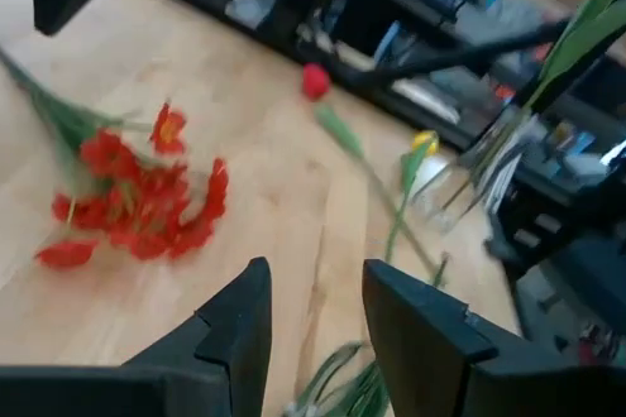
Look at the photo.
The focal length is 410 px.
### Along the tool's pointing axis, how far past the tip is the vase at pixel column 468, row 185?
14.3 inches

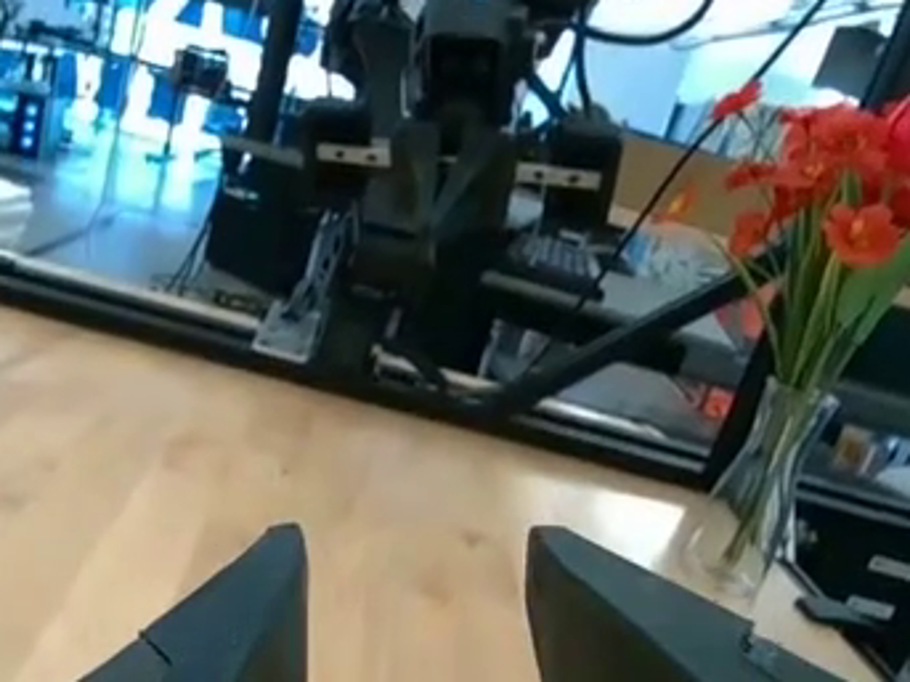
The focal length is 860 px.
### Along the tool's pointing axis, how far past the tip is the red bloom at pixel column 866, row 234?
13.3 inches

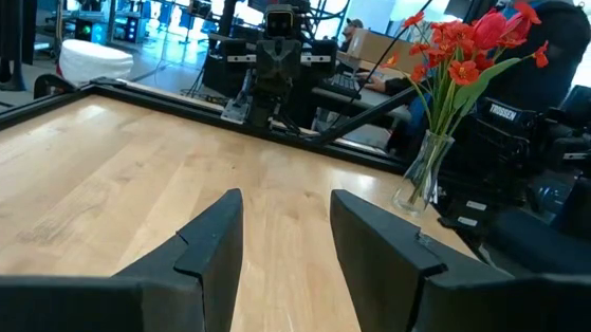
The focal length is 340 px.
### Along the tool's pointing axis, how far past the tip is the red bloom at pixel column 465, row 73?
13.7 inches

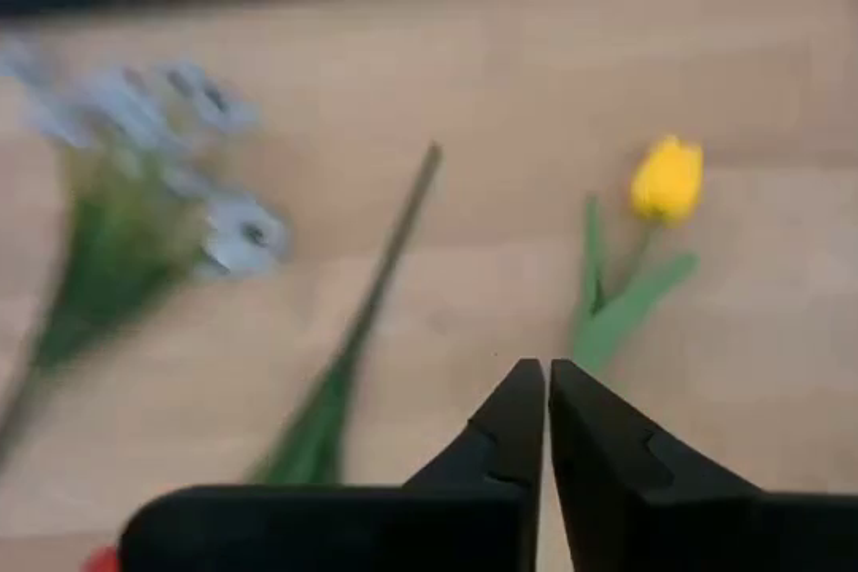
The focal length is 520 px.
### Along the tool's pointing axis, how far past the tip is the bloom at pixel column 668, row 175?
6.7 inches

